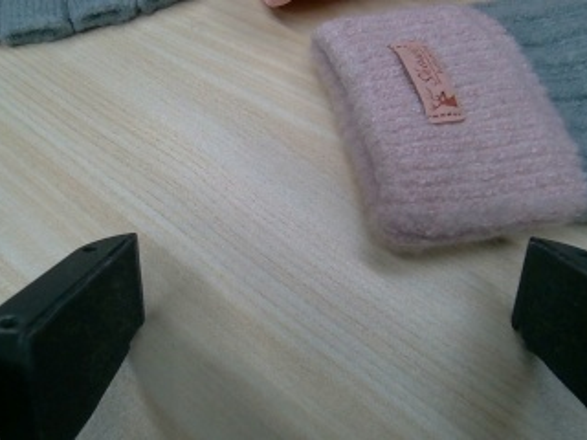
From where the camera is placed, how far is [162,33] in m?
0.147

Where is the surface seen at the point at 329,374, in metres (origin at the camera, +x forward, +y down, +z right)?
(0.094, 0.037, 0.008)

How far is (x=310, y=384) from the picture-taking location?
9.3 centimetres

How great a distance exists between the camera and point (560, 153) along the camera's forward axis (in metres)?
0.100

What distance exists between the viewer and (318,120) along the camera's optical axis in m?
0.129

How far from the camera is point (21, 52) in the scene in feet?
0.468

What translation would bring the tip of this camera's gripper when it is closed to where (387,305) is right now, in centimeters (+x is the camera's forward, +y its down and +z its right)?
(-1.1, 1.3, 1.7)

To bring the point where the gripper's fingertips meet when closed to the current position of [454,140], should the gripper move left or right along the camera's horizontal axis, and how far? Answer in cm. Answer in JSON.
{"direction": "right", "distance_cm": 3.2}

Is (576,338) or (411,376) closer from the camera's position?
(576,338)

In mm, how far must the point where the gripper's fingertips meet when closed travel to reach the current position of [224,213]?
29

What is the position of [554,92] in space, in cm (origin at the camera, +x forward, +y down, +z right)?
(11.2, -3.6, 7.3)

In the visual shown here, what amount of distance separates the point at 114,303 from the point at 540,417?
95 millimetres

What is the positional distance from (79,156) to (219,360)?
3.04 inches

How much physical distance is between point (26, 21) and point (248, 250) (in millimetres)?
120

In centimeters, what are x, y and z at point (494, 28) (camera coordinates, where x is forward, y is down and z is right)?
(11.9, -5.7, 6.0)

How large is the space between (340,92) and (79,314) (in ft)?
0.304

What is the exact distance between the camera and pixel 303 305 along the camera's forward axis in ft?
0.333

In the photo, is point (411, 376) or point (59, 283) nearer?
point (59, 283)

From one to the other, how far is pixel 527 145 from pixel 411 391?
66 millimetres

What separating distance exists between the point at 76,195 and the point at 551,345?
12.4 cm

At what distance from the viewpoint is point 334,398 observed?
0.301 ft

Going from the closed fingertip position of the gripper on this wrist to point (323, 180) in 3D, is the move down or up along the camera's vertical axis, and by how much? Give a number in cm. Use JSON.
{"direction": "up", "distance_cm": 2.0}

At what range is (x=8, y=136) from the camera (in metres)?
0.126

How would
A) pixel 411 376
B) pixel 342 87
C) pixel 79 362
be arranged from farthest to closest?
pixel 342 87 → pixel 411 376 → pixel 79 362

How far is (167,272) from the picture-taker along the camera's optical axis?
0.346 feet

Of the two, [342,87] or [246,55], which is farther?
[246,55]

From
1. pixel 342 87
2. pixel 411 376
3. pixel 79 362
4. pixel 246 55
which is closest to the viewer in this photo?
pixel 79 362
